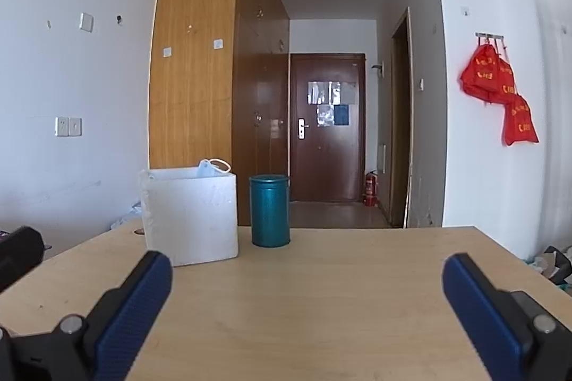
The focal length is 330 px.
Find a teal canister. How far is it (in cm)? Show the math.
Pixel: (270, 209)
Opposite edges: (250, 211), (289, 210)
Span in the image = √((289 - 250)² + (211 - 210)²) = 39 px
Physical span ≈ 8.2 cm
Distance from the camera = focal length × physical span / span in the image = 330 × 8.2 / 39 = 69.4 cm
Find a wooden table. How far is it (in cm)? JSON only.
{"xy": [333, 303], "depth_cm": 43.1}
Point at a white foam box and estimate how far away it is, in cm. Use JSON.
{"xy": [190, 216], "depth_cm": 53.7}
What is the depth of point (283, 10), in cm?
374.3
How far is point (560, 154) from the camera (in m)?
1.67
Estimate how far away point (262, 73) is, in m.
2.75
